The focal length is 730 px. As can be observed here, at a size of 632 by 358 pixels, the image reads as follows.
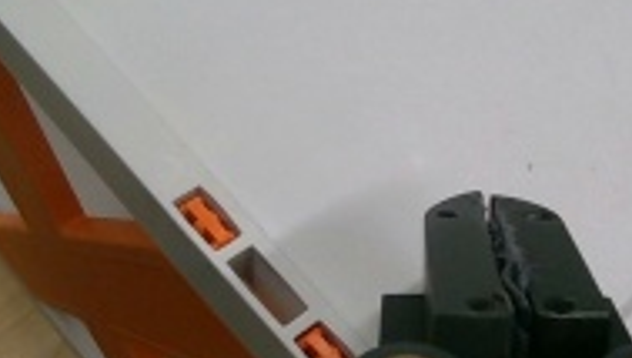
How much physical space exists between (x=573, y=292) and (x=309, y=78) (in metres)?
0.066

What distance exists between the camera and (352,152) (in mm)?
123

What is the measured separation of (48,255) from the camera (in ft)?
0.639

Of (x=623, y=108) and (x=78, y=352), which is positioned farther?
(x=78, y=352)

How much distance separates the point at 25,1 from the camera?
122 millimetres

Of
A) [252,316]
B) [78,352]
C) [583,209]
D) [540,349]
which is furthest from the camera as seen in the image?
[78,352]

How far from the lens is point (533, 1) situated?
0.152 meters

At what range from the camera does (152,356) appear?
0.625 ft

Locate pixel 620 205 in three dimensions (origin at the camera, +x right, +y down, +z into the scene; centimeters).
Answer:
(5.5, 0.5, 12.6)

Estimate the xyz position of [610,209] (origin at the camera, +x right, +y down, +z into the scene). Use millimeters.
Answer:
(53, 5, 126)

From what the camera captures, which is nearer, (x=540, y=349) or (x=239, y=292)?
(x=540, y=349)

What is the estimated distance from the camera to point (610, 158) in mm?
132

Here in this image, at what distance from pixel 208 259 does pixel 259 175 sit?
19mm

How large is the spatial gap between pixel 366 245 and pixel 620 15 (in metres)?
0.086

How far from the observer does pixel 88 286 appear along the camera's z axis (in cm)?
18.0

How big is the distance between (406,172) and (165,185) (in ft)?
0.129

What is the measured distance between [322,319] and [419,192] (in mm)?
31

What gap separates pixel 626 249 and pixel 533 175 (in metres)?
0.021

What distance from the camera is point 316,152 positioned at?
0.122 m

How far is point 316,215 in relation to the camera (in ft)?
0.376

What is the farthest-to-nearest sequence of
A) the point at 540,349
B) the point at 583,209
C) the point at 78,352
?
the point at 78,352 > the point at 583,209 > the point at 540,349

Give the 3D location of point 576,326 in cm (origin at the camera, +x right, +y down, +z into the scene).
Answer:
(2.8, 1.6, 7.5)

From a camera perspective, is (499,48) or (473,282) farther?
(499,48)
